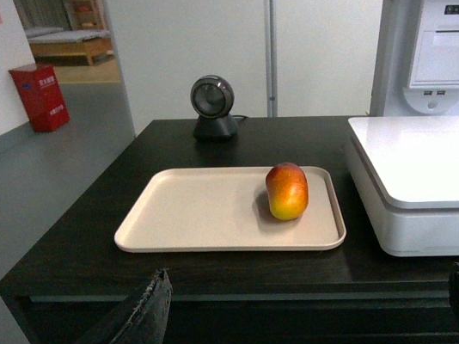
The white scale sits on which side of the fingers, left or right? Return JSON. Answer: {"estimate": "right"}
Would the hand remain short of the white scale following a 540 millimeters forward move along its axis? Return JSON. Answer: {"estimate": false}
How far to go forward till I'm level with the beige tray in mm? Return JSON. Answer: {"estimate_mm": 362}
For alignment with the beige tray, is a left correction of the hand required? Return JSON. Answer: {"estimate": true}
